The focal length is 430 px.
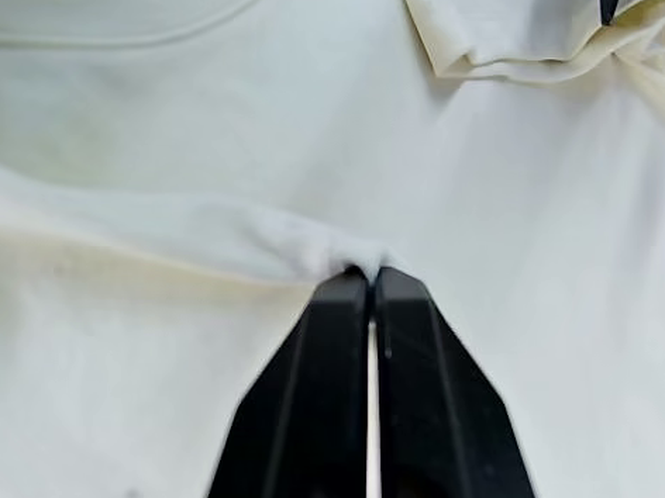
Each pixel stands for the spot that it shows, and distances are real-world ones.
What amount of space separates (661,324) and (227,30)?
0.826ft

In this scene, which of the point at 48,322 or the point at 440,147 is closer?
the point at 48,322

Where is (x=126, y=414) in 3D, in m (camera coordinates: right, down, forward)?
(-0.049, 0.039, 0.101)

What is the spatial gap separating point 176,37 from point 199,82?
0.013 meters

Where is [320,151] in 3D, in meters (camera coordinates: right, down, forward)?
(-0.004, -0.032, 0.138)

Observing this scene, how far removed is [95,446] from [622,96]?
0.279 metres

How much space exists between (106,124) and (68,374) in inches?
2.40

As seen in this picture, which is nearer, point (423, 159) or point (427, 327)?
point (427, 327)

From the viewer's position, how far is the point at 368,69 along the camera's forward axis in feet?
0.498

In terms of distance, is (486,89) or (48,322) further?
(486,89)

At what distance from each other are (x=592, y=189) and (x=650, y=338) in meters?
0.084

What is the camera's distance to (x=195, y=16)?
0.121 meters

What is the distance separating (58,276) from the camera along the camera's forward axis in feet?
0.318

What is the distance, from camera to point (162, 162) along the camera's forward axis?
0.368ft

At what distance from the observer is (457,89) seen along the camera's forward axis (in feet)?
0.566

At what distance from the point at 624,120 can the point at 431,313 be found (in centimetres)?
22.4

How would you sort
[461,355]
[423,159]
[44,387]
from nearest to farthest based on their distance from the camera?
1. [461,355]
2. [44,387]
3. [423,159]

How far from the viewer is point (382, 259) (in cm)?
11.8

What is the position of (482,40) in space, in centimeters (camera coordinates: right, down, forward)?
(6.2, -8.7, 17.7)

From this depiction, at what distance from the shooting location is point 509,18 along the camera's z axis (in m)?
0.189

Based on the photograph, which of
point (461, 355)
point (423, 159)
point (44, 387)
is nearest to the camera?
point (461, 355)

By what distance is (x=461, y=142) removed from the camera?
0.172 metres

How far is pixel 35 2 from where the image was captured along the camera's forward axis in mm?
102
